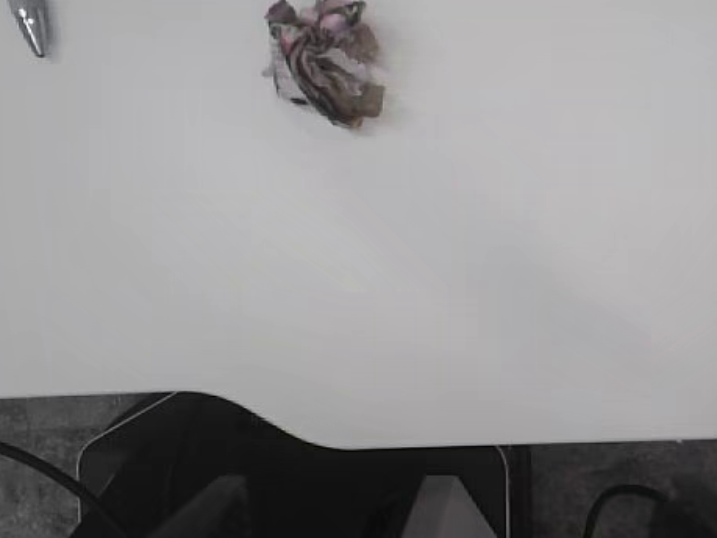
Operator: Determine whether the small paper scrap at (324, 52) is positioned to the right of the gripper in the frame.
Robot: no
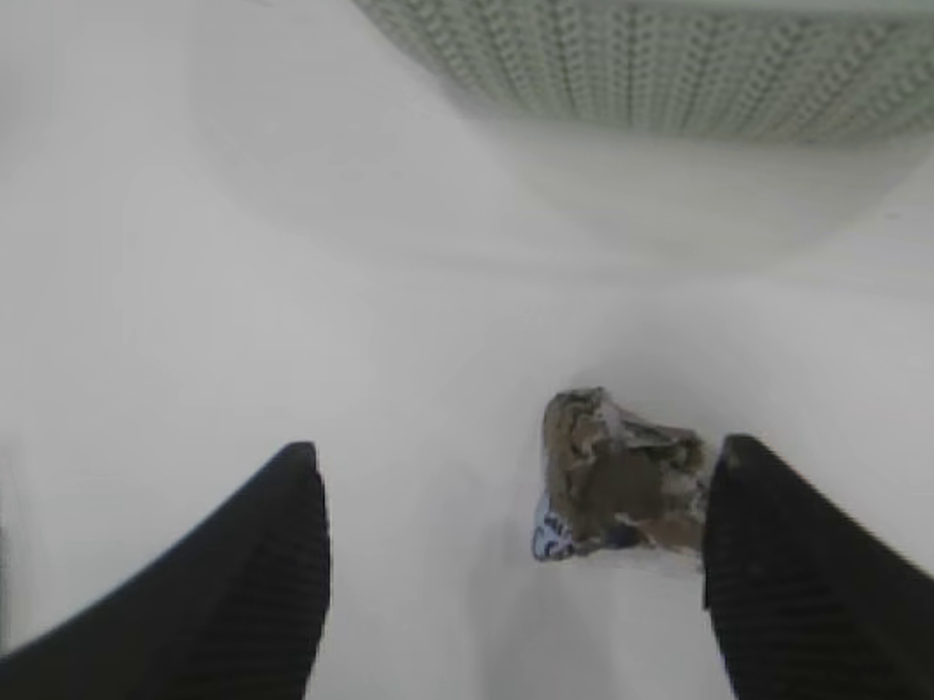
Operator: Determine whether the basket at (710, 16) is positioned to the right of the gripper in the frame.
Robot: yes
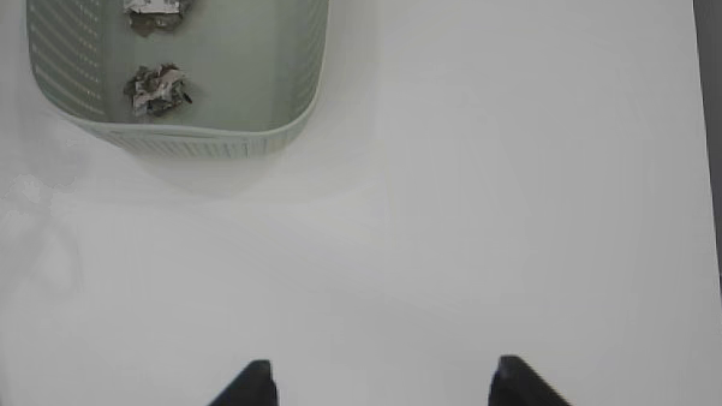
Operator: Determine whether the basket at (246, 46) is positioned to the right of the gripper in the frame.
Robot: no
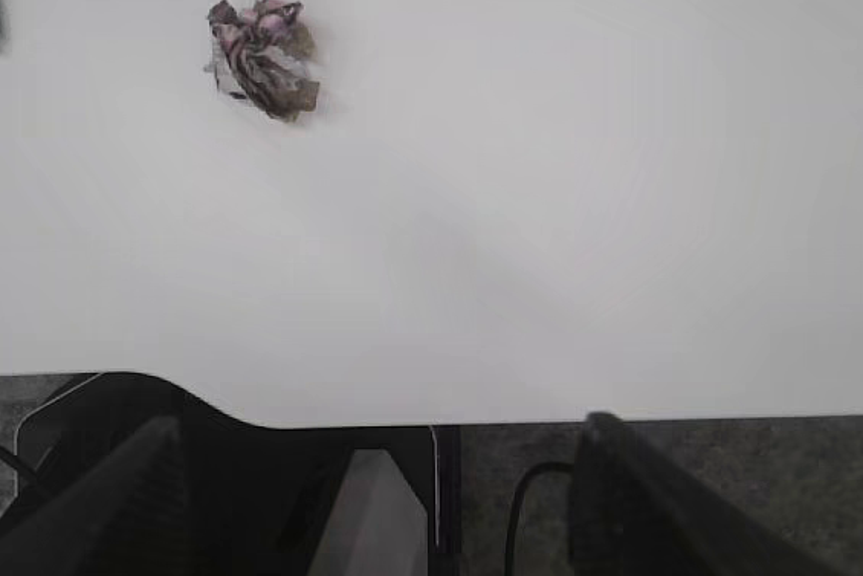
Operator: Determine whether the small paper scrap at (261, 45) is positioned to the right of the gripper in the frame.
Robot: no
